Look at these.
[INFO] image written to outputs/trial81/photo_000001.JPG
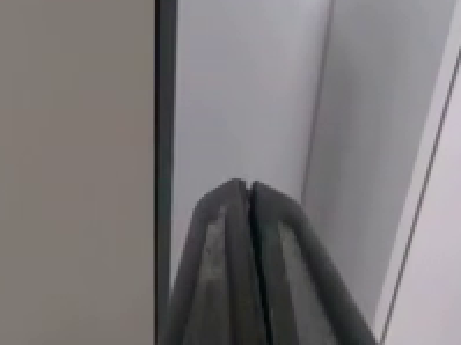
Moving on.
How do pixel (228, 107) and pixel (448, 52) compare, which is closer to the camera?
pixel (448, 52)

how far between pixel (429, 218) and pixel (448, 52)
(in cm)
11.9

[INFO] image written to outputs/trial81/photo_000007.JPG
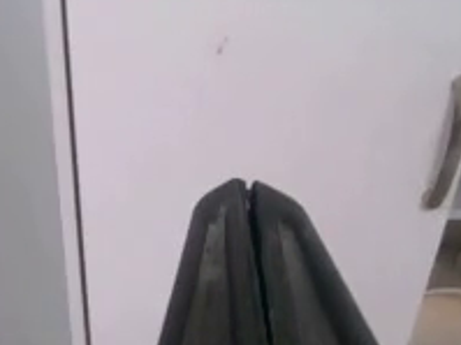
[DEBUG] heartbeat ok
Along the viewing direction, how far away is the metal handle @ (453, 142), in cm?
47.1

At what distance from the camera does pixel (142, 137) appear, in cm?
44.9

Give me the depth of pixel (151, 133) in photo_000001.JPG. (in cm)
46.3

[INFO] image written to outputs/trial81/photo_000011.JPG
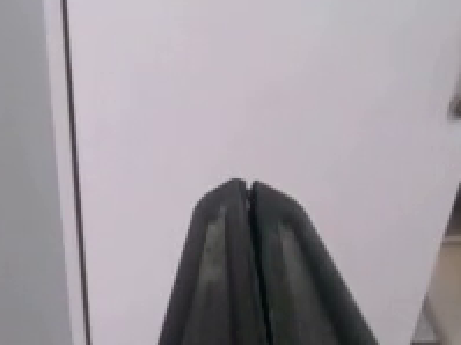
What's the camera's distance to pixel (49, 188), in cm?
79.5

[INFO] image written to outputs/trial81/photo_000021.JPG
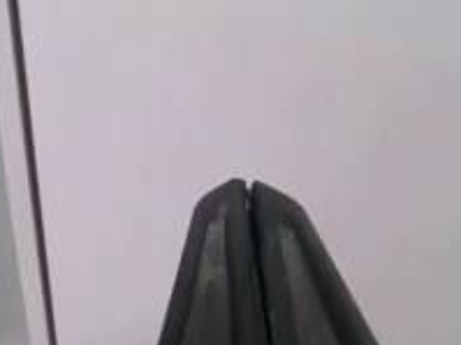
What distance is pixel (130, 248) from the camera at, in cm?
34.5

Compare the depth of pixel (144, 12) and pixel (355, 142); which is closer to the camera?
pixel (144, 12)

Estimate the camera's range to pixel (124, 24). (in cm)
28.4

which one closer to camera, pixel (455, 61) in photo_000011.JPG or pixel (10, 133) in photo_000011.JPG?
pixel (455, 61) in photo_000011.JPG

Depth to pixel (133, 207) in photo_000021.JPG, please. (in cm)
33.2

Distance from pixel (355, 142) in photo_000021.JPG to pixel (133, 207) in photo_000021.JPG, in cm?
9.8

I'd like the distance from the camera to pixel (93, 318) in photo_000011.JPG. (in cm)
52.9

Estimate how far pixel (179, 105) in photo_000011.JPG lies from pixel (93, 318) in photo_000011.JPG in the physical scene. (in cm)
17.8

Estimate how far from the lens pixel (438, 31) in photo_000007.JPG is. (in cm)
43.4

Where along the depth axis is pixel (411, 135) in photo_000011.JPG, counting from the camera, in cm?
47.0

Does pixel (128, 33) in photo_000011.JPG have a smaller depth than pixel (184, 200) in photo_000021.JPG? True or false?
false

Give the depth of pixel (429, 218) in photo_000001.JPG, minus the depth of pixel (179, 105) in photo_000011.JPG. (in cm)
7.8

